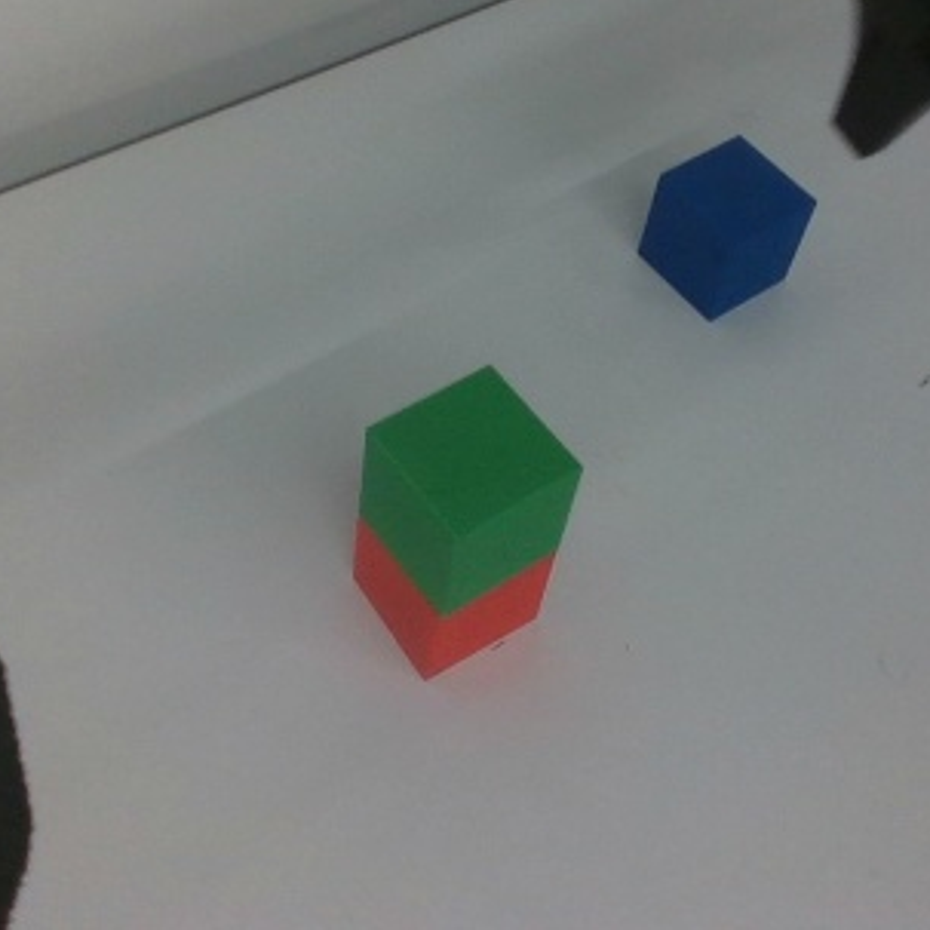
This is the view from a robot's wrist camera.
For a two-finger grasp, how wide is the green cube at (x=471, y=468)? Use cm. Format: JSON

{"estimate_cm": 6.7}

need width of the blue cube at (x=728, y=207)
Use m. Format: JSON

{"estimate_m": 0.071}

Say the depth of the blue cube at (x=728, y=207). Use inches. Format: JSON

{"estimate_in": 23.4}

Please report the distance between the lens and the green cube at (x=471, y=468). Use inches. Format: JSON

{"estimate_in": 16.9}

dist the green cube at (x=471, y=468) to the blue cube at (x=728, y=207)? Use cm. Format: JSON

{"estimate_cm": 22.0}

